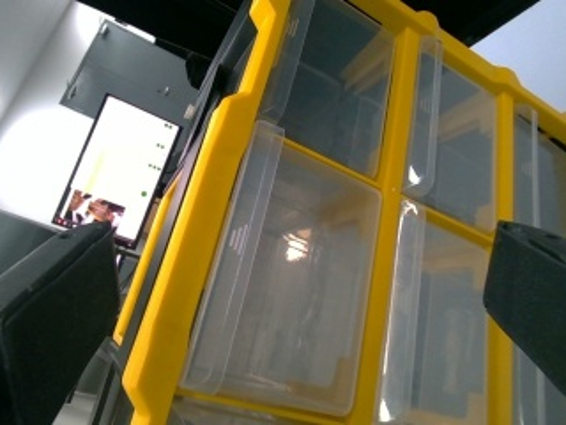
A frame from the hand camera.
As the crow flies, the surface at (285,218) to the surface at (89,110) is 426.3 centimetres.
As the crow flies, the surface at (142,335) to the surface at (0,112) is 441.6 centimetres.
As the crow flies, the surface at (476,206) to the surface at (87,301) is 25.0 centimetres.
